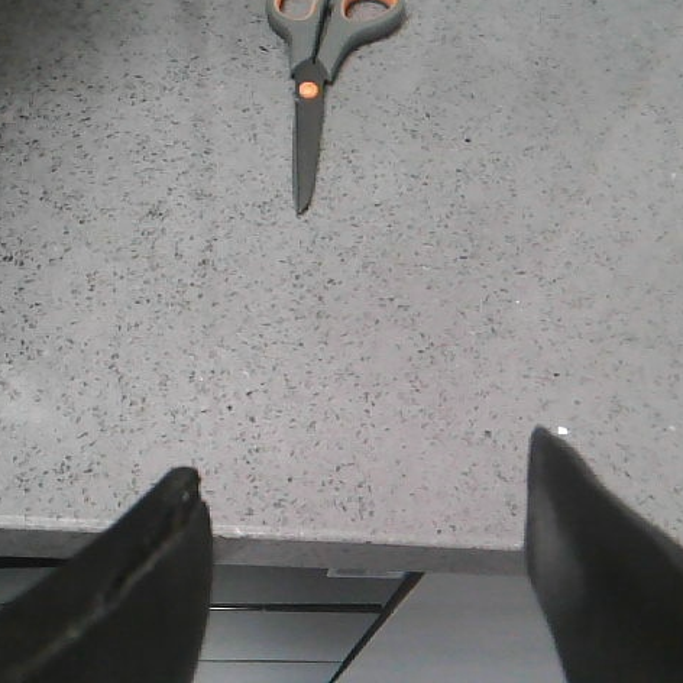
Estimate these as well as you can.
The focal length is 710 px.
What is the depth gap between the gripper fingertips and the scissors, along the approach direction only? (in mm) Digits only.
335

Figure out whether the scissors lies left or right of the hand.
left

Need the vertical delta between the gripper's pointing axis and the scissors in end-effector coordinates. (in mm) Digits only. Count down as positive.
-77

